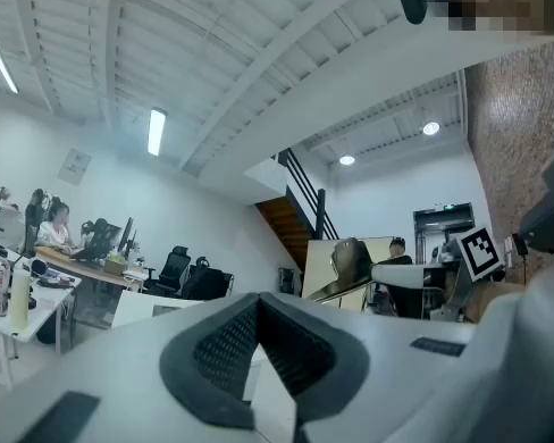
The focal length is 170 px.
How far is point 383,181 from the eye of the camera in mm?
6709

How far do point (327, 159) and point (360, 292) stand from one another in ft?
23.214

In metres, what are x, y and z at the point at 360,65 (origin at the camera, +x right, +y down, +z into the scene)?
(0.795, -1.397, 1.125)

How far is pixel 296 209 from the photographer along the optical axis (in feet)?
14.901

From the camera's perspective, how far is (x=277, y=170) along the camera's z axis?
3.852 metres

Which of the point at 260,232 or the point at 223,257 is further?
the point at 260,232

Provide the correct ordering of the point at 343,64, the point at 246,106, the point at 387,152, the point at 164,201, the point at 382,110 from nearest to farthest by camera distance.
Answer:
the point at 343,64, the point at 246,106, the point at 164,201, the point at 382,110, the point at 387,152

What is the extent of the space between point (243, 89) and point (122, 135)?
10.960 feet

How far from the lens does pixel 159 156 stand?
341.1 cm

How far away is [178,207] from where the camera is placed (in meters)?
3.742

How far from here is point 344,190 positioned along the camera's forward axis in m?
7.828

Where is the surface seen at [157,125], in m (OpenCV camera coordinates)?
(-1.702, -1.356, 1.882)

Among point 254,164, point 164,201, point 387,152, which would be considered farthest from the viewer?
point 387,152

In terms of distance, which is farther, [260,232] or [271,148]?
[260,232]

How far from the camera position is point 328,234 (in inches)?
214.61

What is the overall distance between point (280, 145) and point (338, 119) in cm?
89.5

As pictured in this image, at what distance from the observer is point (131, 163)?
2.912 meters

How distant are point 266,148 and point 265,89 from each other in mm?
835

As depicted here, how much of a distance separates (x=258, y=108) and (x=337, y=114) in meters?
1.170

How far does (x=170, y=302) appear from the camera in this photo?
1.136 m

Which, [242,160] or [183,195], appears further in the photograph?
[183,195]

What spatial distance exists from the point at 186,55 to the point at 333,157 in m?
8.029

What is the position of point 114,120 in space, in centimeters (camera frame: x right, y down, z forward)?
(-326.6, -197.9, 222.9)
